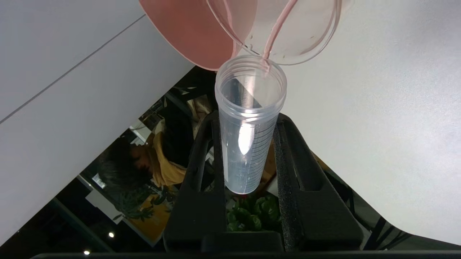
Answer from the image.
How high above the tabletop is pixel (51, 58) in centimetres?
19.7cm

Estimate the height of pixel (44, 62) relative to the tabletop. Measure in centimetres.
20.7cm

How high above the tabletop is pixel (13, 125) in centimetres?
30.7cm

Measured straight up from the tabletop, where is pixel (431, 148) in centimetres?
0.0cm

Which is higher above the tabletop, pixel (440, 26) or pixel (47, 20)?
pixel (47, 20)

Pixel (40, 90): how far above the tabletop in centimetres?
24.2cm

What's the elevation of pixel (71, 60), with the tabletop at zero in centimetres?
17.9cm

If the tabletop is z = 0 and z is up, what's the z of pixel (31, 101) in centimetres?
26.3cm

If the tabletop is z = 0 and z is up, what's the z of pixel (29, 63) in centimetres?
22.0cm

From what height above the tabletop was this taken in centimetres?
19.3cm

